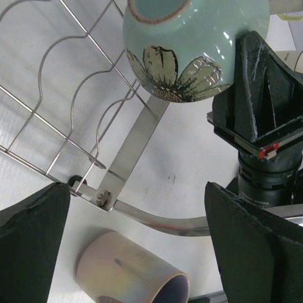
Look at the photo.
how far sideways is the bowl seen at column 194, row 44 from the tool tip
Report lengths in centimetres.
4.1 cm right.

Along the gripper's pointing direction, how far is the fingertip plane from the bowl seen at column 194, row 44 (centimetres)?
10.3 cm.

